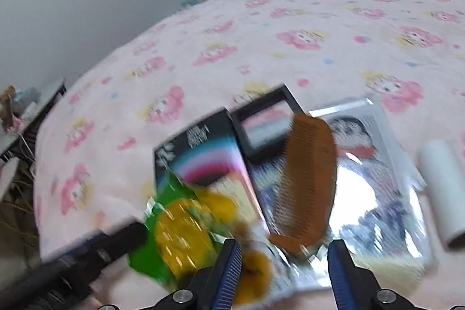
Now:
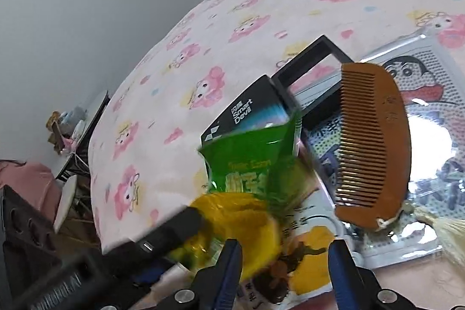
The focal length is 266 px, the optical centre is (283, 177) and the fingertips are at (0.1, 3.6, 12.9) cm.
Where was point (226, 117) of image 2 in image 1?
[181, 139]
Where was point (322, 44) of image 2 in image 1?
[280, 91]
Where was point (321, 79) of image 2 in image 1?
[271, 121]
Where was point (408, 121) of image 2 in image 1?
[337, 172]
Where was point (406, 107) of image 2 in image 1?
[339, 159]
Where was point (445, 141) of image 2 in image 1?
[369, 193]
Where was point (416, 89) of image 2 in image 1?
[352, 146]
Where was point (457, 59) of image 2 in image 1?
[395, 124]
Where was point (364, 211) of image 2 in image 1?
[293, 240]
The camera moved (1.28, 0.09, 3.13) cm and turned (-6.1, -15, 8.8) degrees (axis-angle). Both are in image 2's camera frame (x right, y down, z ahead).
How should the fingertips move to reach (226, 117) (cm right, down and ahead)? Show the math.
Same point in image 1: (181, 139)
Lens distortion: too large to triangulate
Estimated depth ≈ 26.5 cm
Right of the camera ≈ -5.9 cm
Down from the camera ≈ -6.2 cm
Offset = (right, down, depth) - fingertips = (-5.9, -6.2, 26.5) - (0.1, 3.6, 12.9) = (-6.0, -9.8, 13.6) cm
Would closing now pinch that exact spot? no
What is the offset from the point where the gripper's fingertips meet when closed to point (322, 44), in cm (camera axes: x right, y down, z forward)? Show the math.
Same point in image 1: (280, 91)
Lens distortion: too large to triangulate
Estimated depth ≈ 22.3 cm
Right of the camera ≈ 3.7 cm
Down from the camera ≈ -12.4 cm
Offset = (right, down, depth) - fingertips = (3.7, -12.4, 22.3) - (0.1, 3.6, 12.9) = (3.6, -16.0, 9.4) cm
Would closing now pinch that exact spot? no
